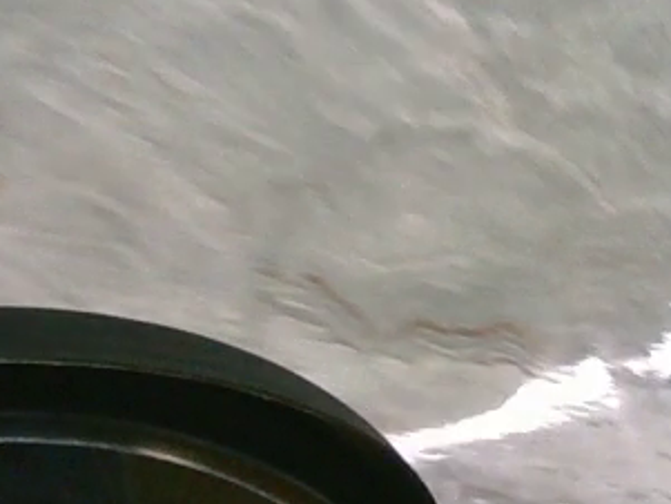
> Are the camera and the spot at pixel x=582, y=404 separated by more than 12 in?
no
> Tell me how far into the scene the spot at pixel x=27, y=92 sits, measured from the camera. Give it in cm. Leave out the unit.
14.9
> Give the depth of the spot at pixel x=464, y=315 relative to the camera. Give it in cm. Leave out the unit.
13.8
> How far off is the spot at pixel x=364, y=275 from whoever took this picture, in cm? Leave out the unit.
14.1
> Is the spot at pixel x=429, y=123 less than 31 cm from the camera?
yes
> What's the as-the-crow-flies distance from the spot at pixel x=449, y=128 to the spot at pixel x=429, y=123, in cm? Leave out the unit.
0.3
